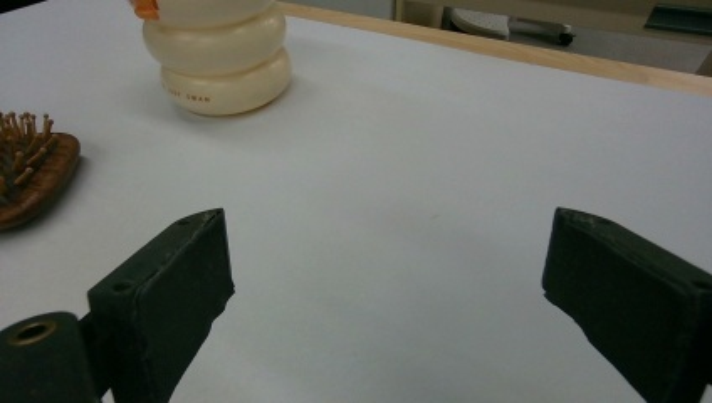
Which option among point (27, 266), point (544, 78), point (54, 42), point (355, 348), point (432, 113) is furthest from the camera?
point (54, 42)

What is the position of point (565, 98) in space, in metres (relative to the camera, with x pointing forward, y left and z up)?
(0.291, -0.168, 0.083)

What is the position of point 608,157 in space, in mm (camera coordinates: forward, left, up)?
(238, -167, 29)

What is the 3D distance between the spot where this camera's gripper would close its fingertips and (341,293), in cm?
7.2

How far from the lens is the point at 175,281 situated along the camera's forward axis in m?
0.070

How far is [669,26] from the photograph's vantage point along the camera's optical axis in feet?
3.487

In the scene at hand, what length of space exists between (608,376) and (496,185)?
112 mm

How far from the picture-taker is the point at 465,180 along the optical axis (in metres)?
0.225

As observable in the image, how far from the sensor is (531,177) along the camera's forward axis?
22.6 cm

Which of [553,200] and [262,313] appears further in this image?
[553,200]

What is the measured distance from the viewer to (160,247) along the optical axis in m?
0.074

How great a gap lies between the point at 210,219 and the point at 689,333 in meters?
0.096

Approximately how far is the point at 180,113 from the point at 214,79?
51 millimetres

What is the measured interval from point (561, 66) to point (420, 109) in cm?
19.7

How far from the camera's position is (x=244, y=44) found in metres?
0.247

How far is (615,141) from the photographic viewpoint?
0.817 feet

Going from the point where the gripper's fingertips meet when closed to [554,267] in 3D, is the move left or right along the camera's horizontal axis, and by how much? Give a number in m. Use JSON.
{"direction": "right", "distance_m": 0.042}

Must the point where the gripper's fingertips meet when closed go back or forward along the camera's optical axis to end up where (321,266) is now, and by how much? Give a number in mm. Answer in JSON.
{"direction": "forward", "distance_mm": 70}

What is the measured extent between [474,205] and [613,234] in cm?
13.0

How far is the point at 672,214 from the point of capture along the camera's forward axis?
20.1 centimetres

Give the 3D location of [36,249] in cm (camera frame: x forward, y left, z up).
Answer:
(19.3, 17.0, -2.6)

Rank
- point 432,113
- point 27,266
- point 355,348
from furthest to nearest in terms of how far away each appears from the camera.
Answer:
point 432,113 → point 27,266 → point 355,348

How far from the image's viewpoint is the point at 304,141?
0.838 ft

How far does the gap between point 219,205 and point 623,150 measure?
263 mm

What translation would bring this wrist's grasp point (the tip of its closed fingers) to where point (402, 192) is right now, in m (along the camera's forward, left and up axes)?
(0.106, -0.019, 0.012)

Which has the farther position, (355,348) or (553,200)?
(553,200)

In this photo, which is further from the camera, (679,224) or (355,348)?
(679,224)
